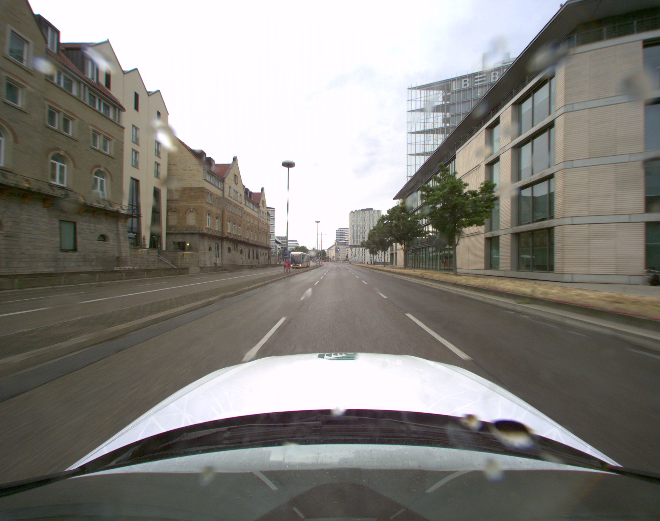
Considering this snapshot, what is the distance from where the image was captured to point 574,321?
215 inches

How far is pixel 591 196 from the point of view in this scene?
1571 centimetres

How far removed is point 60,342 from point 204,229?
38.2m

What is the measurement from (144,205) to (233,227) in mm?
16870

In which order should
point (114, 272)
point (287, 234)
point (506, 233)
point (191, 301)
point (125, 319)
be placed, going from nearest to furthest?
point (125, 319), point (191, 301), point (114, 272), point (506, 233), point (287, 234)

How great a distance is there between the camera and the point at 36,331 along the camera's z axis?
4.88m

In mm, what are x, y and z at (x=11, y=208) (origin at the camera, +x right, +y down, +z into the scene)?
(-19820, -3080, 15160)

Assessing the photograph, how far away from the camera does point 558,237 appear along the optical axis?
16559 millimetres

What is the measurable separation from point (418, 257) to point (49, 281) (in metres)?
45.0

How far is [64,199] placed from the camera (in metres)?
18.8

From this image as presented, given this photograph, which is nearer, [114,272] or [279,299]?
[279,299]

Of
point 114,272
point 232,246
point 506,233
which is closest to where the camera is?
point 114,272

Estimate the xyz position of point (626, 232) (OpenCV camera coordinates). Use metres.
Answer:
(17.76, -1.57, 15.04)

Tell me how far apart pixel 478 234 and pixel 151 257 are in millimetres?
36110

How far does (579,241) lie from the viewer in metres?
15.9

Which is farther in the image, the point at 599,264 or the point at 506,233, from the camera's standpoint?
the point at 506,233

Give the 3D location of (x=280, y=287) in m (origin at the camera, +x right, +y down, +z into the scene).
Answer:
(-3.31, 1.70, 15.03)

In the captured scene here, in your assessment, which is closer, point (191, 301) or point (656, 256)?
point (191, 301)

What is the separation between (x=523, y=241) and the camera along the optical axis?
72.2ft

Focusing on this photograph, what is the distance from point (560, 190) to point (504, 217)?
5.63 m

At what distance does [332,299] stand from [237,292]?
4715 mm

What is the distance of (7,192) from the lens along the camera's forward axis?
14.8 m

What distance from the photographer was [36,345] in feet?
13.7
